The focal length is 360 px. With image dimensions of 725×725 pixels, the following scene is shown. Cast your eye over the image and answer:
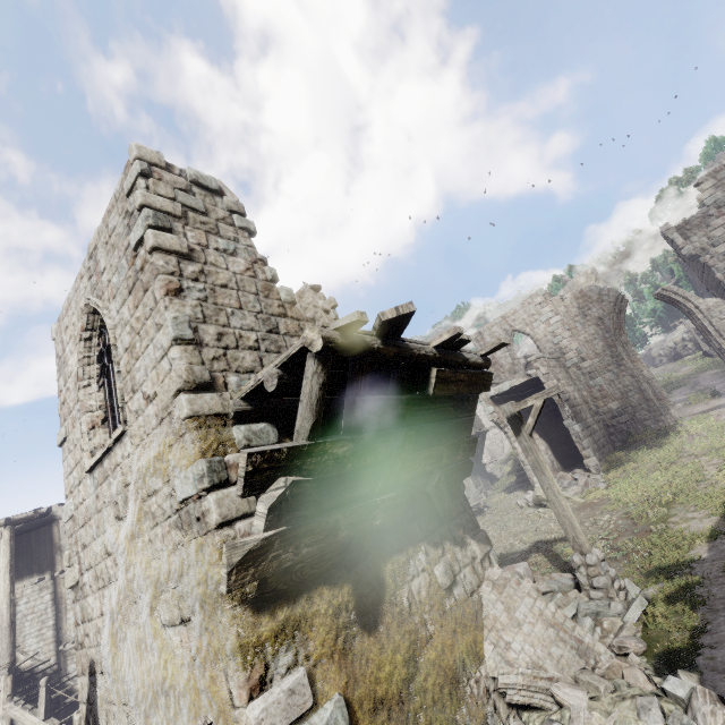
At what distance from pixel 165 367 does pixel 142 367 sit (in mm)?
853

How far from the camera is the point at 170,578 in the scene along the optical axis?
4641 millimetres

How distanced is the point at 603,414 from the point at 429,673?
21532 millimetres

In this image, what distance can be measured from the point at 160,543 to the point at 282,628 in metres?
2.06

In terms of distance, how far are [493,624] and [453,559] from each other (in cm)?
123

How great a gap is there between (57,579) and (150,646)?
1696 cm

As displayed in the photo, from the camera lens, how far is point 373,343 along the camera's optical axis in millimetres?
4664

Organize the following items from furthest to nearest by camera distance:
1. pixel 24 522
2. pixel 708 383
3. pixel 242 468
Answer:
pixel 708 383
pixel 24 522
pixel 242 468

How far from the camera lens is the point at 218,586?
394 cm

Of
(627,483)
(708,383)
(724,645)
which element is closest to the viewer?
(724,645)

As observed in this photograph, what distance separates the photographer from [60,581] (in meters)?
16.4

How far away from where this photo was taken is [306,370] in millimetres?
4211

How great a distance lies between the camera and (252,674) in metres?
3.70

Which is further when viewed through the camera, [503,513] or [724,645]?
[503,513]

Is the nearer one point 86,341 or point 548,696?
point 548,696

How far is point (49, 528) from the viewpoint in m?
17.4

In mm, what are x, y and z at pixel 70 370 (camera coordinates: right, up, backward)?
(-6632, -193, -8242)

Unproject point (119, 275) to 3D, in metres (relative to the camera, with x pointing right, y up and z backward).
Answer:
(-4.36, 1.55, -6.50)

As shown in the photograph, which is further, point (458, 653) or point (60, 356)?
point (60, 356)

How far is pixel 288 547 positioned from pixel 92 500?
498 cm

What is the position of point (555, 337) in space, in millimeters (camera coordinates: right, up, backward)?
(12646, 1669, -23734)

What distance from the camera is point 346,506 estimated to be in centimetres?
494

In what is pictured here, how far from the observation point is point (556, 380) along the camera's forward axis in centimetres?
2047
